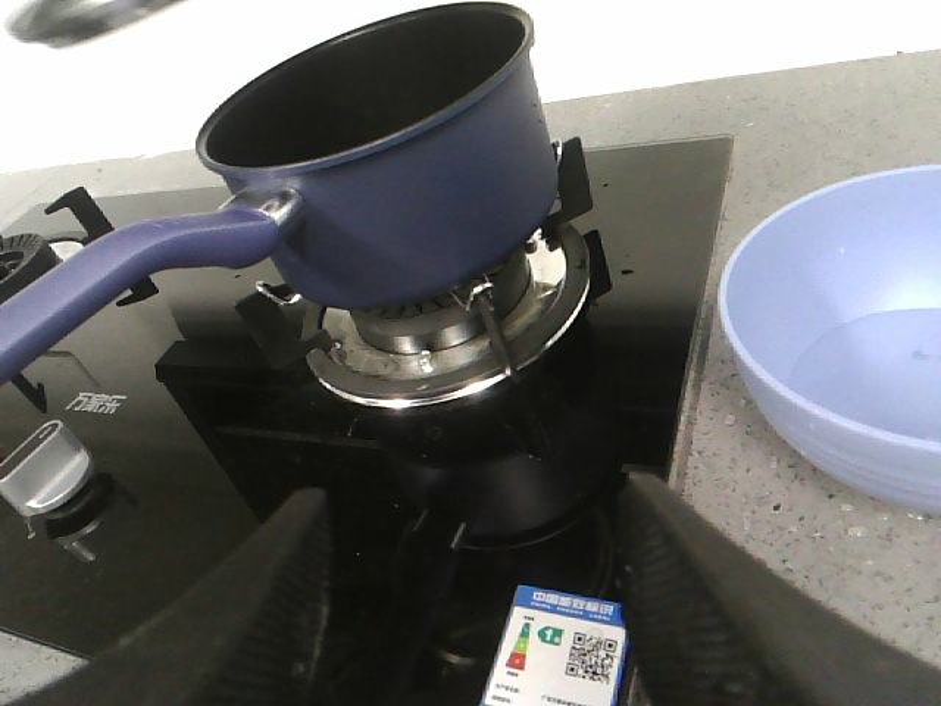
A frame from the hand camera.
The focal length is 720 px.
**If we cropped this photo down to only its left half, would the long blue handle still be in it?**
Yes.

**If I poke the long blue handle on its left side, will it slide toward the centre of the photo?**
Yes.

